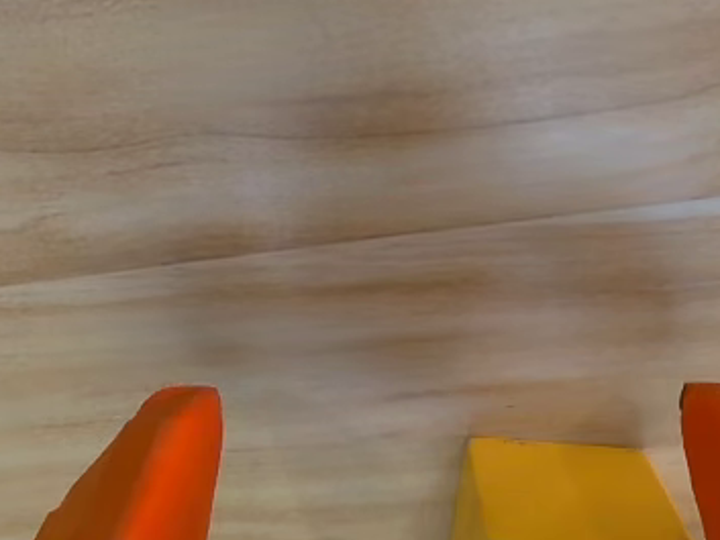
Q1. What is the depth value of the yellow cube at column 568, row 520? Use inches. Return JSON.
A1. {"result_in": 6}

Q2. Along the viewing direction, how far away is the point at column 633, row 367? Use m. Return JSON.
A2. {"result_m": 0.16}

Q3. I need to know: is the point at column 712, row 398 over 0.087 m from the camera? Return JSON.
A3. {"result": true}

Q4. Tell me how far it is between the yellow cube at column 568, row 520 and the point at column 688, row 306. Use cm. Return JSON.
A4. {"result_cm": 5}

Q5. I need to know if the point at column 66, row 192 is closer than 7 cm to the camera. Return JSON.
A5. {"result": false}

